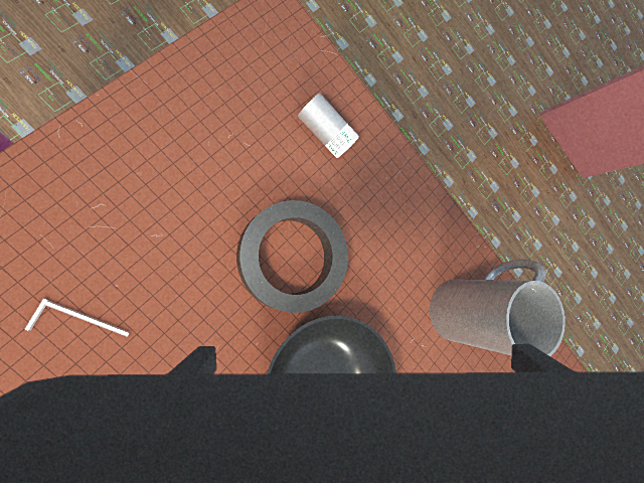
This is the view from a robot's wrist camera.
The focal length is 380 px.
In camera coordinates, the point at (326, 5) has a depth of 136.4 centimeters.
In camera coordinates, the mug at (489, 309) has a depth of 36.3 centimeters.
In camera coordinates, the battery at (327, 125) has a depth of 38.7 centimeters.
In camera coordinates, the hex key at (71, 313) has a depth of 31.9 centimeters.
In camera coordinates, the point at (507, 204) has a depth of 158.9 centimeters.
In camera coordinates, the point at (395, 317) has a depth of 43.1 centimeters.
